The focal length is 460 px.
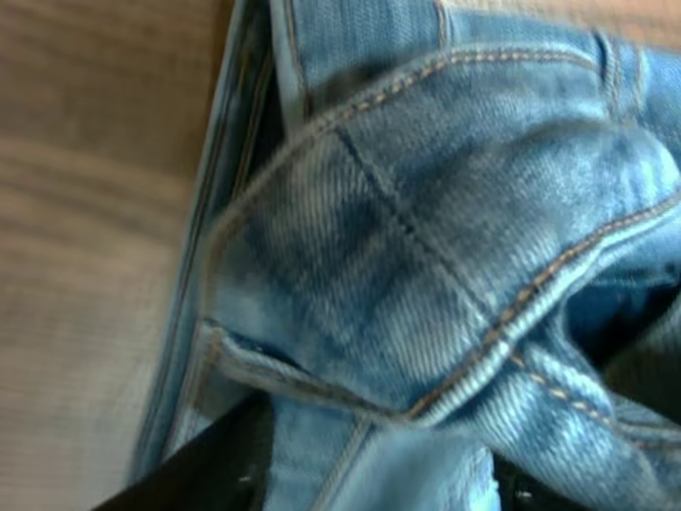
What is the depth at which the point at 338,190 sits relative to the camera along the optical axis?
0.301ft

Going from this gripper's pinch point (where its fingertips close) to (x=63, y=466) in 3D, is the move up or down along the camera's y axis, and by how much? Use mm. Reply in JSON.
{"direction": "down", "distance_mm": 25}

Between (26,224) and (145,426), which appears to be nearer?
(26,224)

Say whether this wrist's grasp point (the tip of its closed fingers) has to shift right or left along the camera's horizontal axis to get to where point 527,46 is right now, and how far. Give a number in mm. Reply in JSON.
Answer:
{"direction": "right", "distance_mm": 36}

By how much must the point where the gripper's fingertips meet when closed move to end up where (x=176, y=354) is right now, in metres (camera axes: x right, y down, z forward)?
(-0.052, -0.008, 0.033)

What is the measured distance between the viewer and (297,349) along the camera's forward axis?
0.095m

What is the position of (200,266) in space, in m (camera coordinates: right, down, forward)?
(-0.035, 0.003, 0.121)

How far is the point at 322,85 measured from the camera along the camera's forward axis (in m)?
0.104

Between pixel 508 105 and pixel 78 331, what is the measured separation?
0.119 metres

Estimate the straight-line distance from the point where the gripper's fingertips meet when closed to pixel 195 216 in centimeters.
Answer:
6.6

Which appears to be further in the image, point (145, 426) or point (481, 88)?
point (145, 426)

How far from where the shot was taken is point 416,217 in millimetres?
89

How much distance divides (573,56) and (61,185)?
12.7 centimetres

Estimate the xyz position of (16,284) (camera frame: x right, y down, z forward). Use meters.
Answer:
(-0.077, 0.007, 0.118)

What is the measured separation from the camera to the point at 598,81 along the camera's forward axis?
0.113 m

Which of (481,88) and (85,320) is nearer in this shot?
(481,88)

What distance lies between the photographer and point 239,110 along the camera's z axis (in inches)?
4.28

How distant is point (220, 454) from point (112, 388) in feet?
0.244

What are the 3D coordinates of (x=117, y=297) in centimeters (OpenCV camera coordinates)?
(-5.6, 1.1, 12.2)

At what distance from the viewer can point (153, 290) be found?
0.122 m

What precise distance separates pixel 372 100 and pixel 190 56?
42 millimetres

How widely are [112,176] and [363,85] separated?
62mm

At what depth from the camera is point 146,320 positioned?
0.125 meters

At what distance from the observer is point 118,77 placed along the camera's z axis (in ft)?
0.347

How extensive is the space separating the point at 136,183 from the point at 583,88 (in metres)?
0.112
